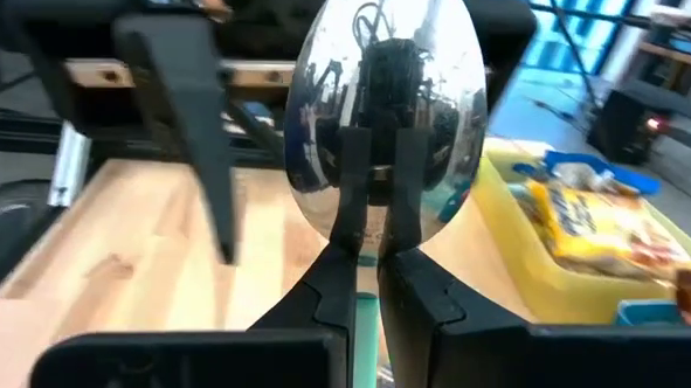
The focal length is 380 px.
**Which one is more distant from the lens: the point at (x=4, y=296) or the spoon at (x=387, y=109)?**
the point at (x=4, y=296)

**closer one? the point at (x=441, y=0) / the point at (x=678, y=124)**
the point at (x=441, y=0)

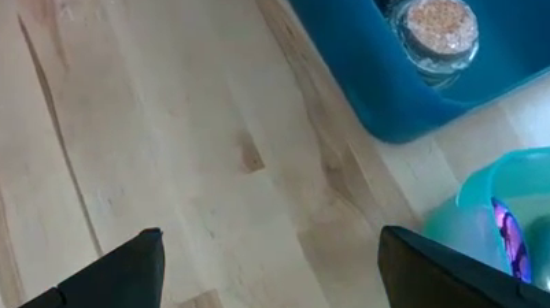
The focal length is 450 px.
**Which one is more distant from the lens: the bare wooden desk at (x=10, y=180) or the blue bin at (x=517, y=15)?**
the blue bin

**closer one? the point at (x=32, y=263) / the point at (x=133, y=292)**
the point at (x=133, y=292)

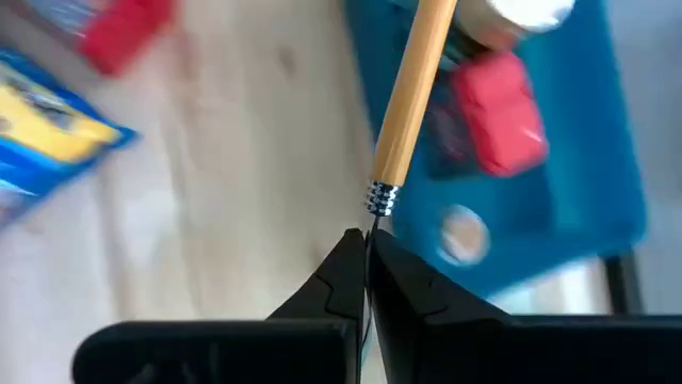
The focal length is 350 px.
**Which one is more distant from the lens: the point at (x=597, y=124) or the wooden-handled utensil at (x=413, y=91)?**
the point at (x=597, y=124)

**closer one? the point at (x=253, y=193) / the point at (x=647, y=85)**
the point at (x=253, y=193)

